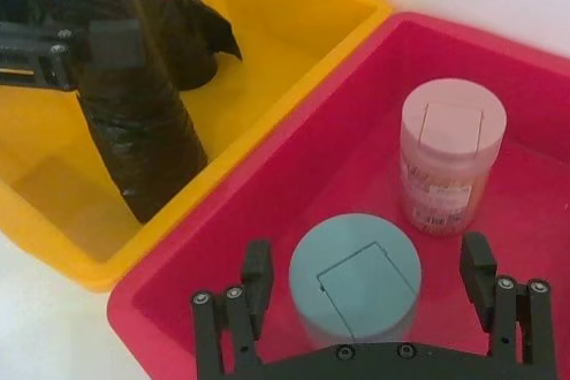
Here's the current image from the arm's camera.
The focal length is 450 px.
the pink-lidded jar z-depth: 0.205 m
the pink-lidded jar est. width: 0.046 m
